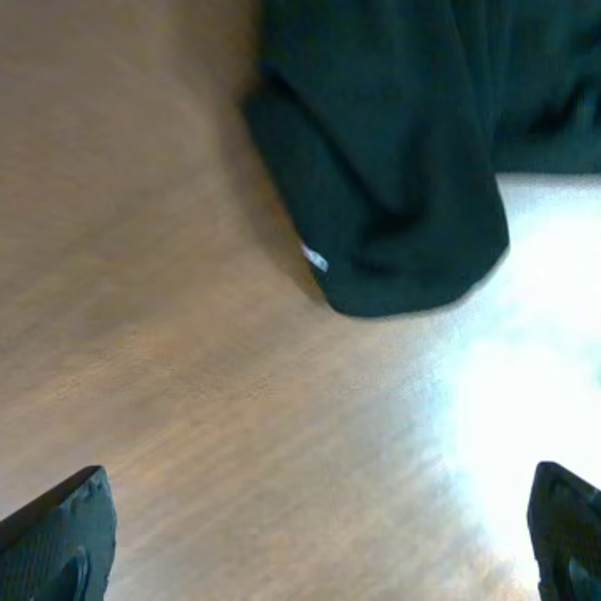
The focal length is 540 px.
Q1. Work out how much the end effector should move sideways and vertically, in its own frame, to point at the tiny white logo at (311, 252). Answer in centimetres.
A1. Go 0.7 cm left and 2.1 cm down.

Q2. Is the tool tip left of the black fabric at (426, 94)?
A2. yes

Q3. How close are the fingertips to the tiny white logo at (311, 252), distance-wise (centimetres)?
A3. About 17.2 cm straight-line.

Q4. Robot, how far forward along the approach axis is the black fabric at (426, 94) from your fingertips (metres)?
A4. I'd say 0.193 m.

